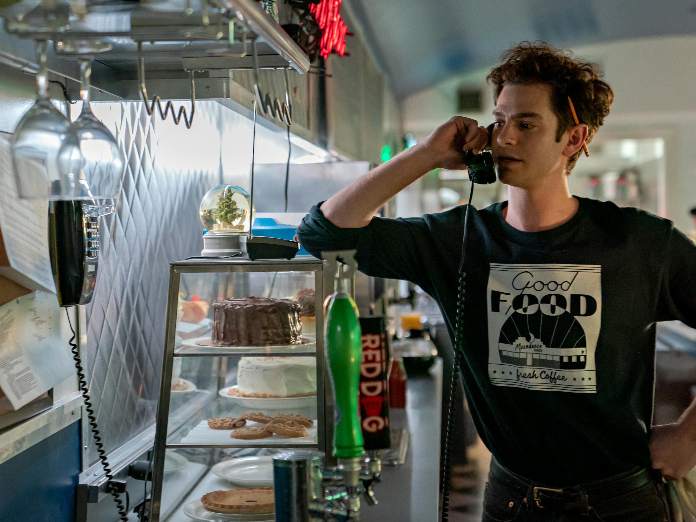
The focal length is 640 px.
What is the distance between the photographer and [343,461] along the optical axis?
83 cm

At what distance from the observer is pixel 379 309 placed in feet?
13.0

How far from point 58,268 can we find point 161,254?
35.6 inches

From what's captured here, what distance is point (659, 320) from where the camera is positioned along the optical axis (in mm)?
1653

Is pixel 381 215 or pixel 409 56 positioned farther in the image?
pixel 409 56

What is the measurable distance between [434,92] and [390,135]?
67.3 inches

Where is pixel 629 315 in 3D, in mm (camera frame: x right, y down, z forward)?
(707, 137, 1596)

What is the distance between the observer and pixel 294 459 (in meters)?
1.04

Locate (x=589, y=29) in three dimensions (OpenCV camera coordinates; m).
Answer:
(2.34, -2.24, 6.16)

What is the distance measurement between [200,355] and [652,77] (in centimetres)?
724

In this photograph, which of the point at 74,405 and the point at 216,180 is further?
the point at 216,180

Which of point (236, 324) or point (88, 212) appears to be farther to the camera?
point (236, 324)

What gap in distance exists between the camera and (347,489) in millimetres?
894

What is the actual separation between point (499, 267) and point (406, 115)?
20.6ft

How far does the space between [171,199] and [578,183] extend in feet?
22.1

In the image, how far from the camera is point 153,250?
211 centimetres

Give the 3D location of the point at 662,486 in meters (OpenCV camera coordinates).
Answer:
(0.81, 0.58, 1.64)

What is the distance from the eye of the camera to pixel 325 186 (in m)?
2.66

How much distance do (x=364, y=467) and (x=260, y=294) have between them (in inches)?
34.6

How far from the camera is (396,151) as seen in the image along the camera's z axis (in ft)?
22.3

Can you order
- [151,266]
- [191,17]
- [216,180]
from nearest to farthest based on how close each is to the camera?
[191,17], [151,266], [216,180]

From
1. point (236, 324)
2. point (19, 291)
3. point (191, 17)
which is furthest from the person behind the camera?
point (236, 324)

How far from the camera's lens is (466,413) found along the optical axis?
4.47 meters
